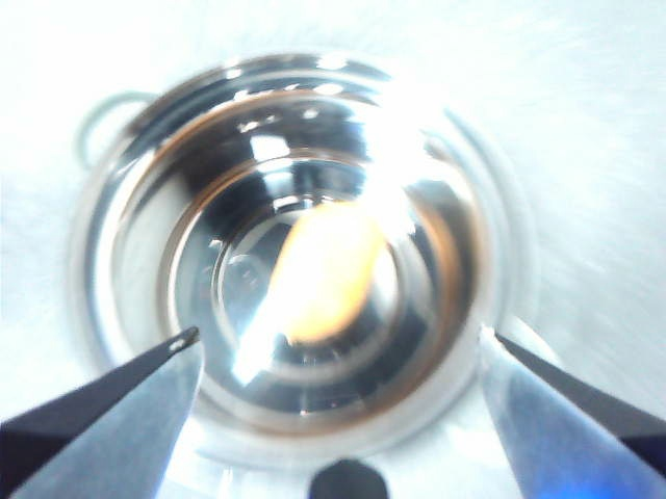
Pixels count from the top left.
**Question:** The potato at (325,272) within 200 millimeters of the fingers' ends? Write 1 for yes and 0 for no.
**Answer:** 1

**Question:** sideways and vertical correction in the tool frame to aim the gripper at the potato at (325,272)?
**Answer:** 9 millimeters left, then 37 millimeters down

